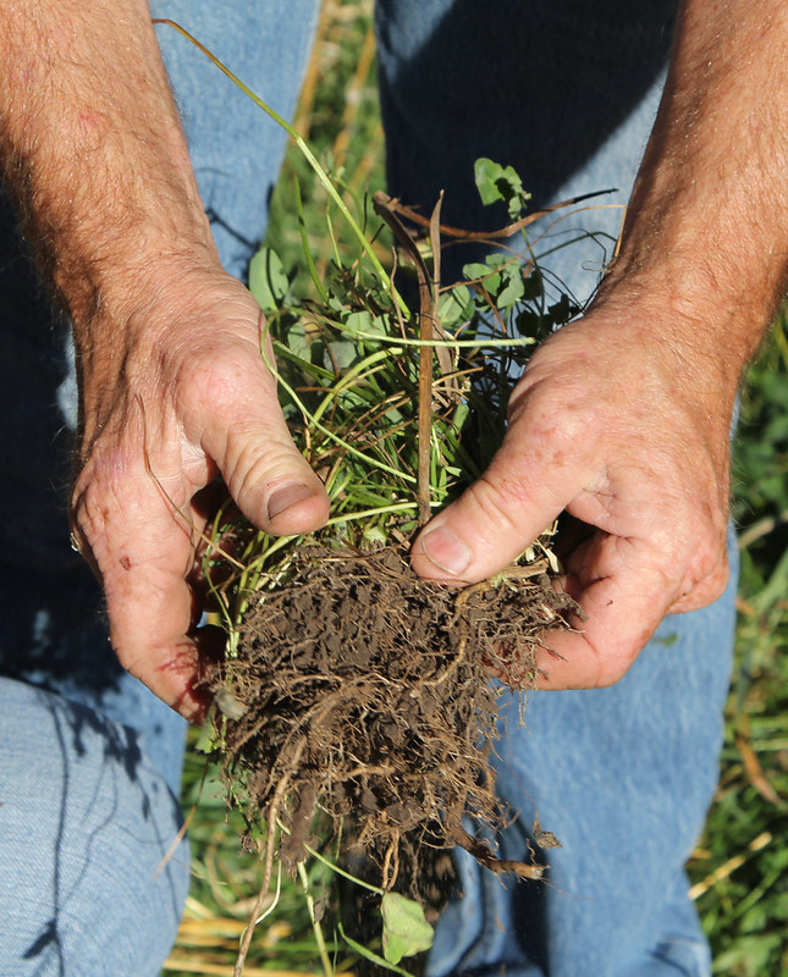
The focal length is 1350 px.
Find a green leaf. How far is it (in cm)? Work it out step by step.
Position in the image: (403, 927)
Edges: (396, 893), (409, 955)
Apparent span = √((409 - 396)² + (955 - 893)²) = 63 px
True span ≈ 2.3 cm
Depth = focal length · true span / apparent span = 1350 · 2.3 / 63 = 49.3 cm
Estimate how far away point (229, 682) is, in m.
0.495
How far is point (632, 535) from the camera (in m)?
0.479
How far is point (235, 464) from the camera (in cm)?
47.5
